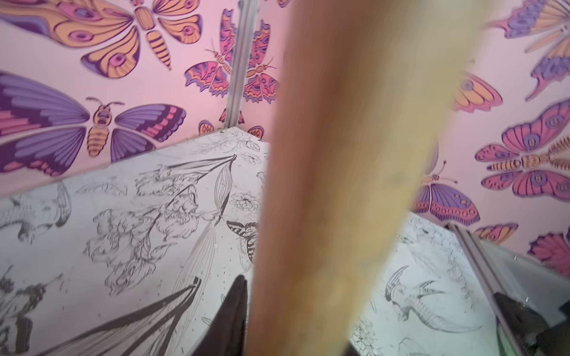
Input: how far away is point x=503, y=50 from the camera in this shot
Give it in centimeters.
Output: approx. 40.3 centimeters
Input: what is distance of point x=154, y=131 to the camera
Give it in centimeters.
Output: approx. 48.2 centimeters
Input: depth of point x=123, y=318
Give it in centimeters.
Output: approx. 20.5 centimeters
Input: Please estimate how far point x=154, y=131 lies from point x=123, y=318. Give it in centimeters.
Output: approx. 38.7 centimeters
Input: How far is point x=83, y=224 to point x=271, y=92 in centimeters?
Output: approx. 53.9 centimeters
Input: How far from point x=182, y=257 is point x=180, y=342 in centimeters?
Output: approx. 9.6 centimeters
